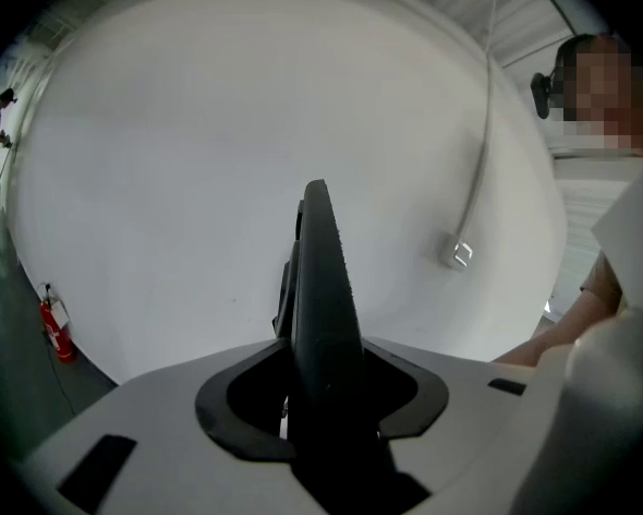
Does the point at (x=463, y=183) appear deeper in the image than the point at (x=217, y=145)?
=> yep
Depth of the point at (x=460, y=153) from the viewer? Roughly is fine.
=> 37 centimetres
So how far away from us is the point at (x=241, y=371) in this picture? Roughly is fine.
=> 6 centimetres
